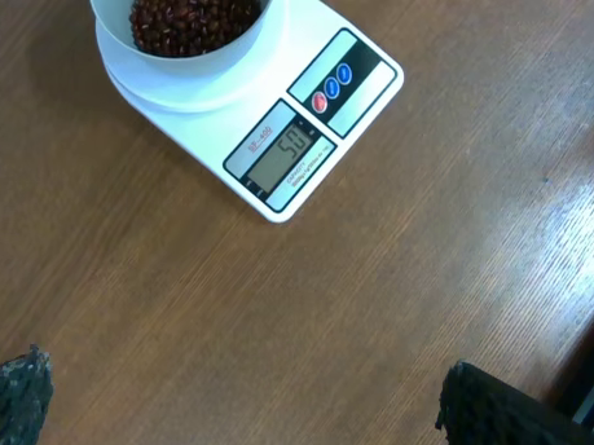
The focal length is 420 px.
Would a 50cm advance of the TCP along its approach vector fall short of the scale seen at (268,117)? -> no
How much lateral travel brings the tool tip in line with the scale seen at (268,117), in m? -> 0.011m to the right, approximately.
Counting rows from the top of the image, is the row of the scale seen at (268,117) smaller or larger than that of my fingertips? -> The row number is smaller for the scale seen at (268,117).
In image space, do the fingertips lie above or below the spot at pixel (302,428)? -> In the photo, the fingertips are above the spot at pixel (302,428).
